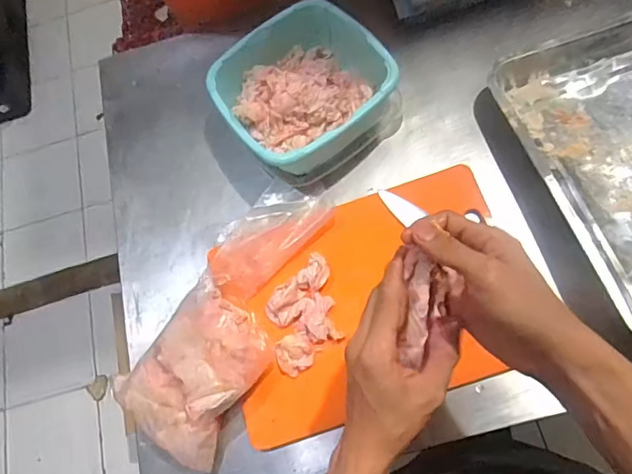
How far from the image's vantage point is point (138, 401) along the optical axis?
534 millimetres

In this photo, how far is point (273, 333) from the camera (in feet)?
1.877

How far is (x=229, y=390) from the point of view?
509 millimetres

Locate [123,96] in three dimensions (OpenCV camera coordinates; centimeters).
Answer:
(-29.2, -21.3, 72.9)

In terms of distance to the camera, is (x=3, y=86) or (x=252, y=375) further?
(x=3, y=86)

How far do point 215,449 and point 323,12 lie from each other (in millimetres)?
558

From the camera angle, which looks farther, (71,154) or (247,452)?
(71,154)

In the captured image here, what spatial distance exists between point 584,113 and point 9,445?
1.747m

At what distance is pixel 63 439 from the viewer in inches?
56.92

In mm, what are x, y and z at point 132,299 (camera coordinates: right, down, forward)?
(-240, 81, 628)

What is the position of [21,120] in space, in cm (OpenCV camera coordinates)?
(-114.1, -45.1, 186.1)

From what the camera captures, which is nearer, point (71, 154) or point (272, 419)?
point (272, 419)

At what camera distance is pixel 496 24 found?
2.304 ft

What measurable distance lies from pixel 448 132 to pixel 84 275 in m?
1.515

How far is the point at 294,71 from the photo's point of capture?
2.106 feet

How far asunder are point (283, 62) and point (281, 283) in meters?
0.311

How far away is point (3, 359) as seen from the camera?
1581mm

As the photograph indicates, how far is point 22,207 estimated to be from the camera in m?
1.748

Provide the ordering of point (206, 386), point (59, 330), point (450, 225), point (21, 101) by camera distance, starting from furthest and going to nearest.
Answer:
1. point (21, 101)
2. point (59, 330)
3. point (206, 386)
4. point (450, 225)

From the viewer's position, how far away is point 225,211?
647 mm

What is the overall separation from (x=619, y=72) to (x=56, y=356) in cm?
177.9

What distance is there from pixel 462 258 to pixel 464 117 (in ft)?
1.181

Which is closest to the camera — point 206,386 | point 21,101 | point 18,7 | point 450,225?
point 450,225
